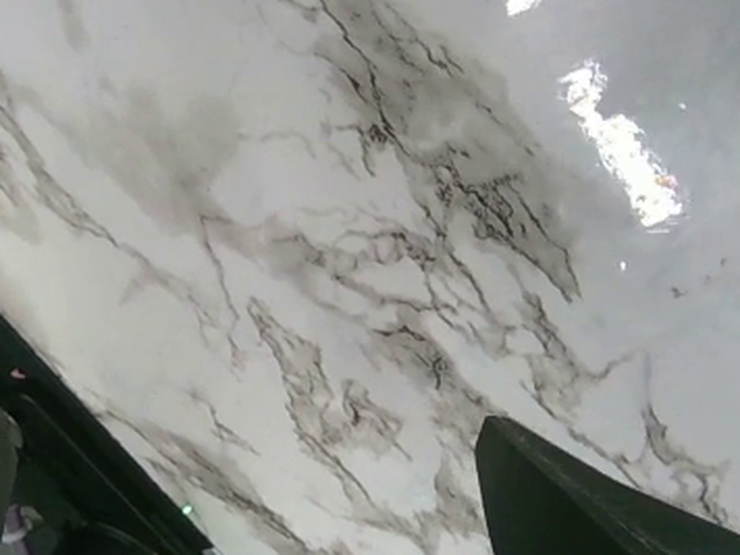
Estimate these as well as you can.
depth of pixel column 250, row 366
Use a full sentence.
From the lens, pixel column 250, row 366 is about 28.0 centimetres away.

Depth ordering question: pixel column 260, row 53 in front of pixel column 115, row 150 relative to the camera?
yes

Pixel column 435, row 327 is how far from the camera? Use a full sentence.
Pixel column 435, row 327 appears at a camera distance of 24.3 centimetres.

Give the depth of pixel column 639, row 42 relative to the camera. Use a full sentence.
The estimated depth of pixel column 639, row 42 from the camera is 18.2 centimetres.

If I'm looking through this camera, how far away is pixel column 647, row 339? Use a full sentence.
Looking through the camera, pixel column 647, row 339 is about 22.1 centimetres away.

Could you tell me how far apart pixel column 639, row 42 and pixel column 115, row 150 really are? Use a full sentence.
Going straight from pixel column 639, row 42 to pixel column 115, row 150 covers 15.0 centimetres.

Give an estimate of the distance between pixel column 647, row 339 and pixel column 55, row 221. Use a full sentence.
The straight-line distance between pixel column 647, row 339 and pixel column 55, row 221 is 19.2 centimetres.

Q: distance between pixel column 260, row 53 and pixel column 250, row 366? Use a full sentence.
distance from pixel column 260, row 53 to pixel column 250, row 366 is roughly 11.3 centimetres

